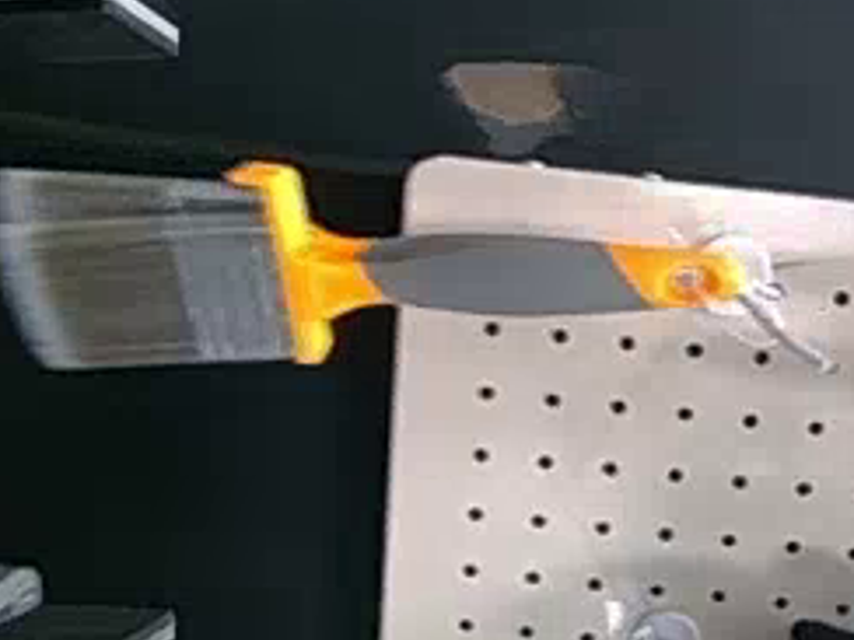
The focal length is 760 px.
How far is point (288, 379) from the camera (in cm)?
38.1
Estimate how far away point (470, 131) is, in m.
0.353
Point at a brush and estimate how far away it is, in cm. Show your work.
Location: (162, 271)
Opposite edges: (2, 269), (737, 259)
Size in the image = √((737 − 2)² + (269 − 259)²) = 735 px
Physical size ≈ 21.5 cm
Distance = focal length × physical size ÷ size in the image = 760 × 21.5 ÷ 735 = 22.2 cm
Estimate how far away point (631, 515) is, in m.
0.345
